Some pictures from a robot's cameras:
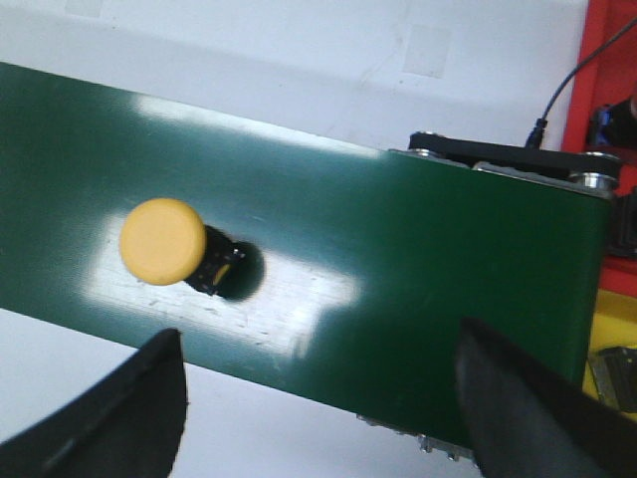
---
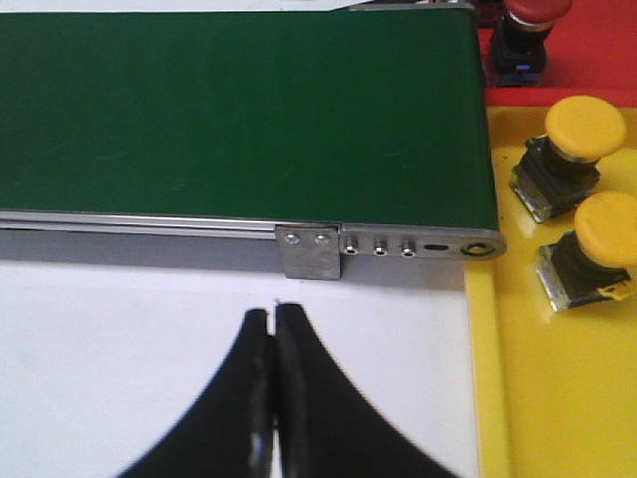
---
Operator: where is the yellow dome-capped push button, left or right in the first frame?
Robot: left
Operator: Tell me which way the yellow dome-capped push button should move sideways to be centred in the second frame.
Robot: left
